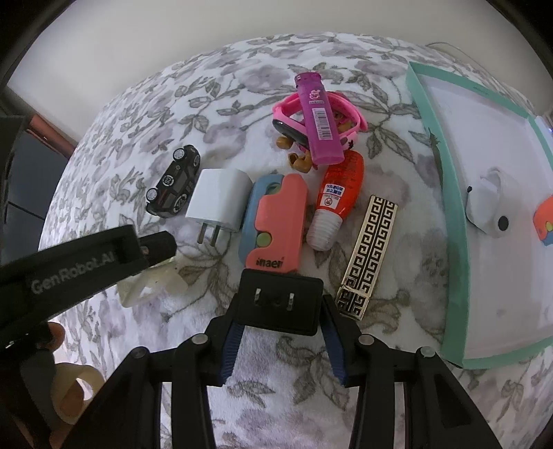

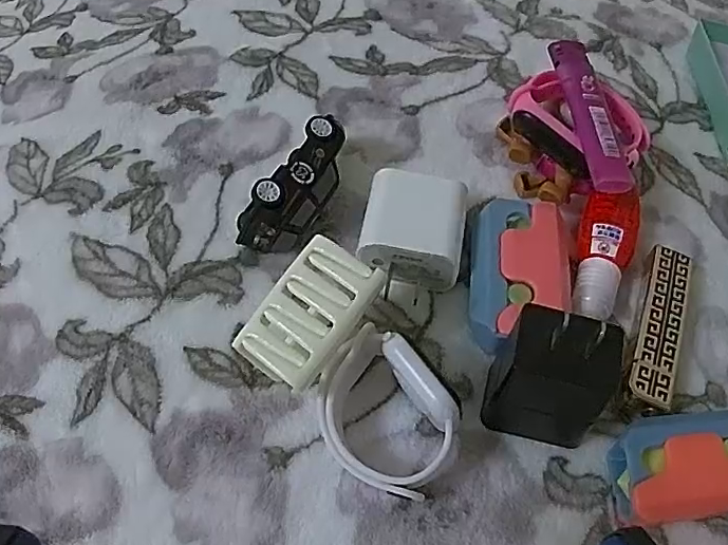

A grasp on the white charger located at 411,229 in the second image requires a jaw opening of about 4.2cm.
